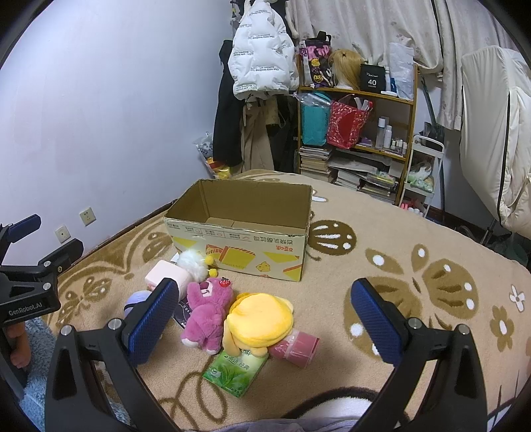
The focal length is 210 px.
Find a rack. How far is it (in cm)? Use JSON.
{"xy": [399, 108], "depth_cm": 92.6}
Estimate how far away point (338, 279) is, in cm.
33.6
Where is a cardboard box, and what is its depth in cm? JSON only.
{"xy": [261, 210], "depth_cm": 43.9}
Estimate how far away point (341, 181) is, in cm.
120.5
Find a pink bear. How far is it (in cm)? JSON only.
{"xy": [209, 297], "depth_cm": 26.3}
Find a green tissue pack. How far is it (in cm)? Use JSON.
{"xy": [233, 374], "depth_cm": 19.4}
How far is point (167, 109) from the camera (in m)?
1.030
